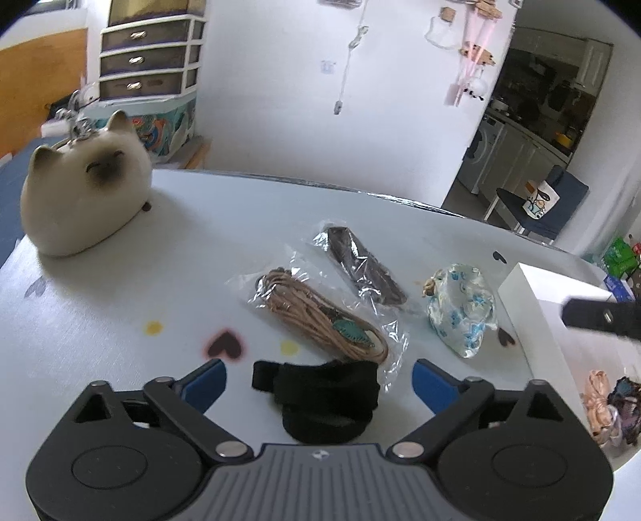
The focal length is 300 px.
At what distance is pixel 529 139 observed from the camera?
5.790 feet

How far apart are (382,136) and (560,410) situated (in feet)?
4.096

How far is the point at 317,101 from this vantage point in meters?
0.982

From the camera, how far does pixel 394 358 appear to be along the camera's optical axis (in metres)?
0.248

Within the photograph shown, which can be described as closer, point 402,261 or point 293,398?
point 293,398

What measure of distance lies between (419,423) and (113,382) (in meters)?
0.237

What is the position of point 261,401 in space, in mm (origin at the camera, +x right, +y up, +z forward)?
(-41, -77, 199)

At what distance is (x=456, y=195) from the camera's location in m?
2.479

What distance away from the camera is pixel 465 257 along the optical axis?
385 mm

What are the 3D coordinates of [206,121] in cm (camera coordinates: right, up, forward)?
(-45.9, 69.5, 100.5)

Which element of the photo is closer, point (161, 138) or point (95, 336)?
point (95, 336)

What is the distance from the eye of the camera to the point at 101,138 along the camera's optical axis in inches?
8.70

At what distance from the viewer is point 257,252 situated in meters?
0.302

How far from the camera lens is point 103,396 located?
7.4cm

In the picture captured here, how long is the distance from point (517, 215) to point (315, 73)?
4.640ft

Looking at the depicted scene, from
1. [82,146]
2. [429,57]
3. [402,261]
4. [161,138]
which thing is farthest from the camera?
[429,57]

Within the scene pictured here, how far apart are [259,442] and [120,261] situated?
221 millimetres

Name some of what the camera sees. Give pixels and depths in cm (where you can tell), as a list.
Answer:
- bench (120, 321): 21.2 cm
- white box (533, 305): 27.6 cm
- plush cat (86, 196): 21.8 cm
- darker scrunchie (627, 405)
- peach scrunchie (599, 405)
- black fabric band (325, 397)
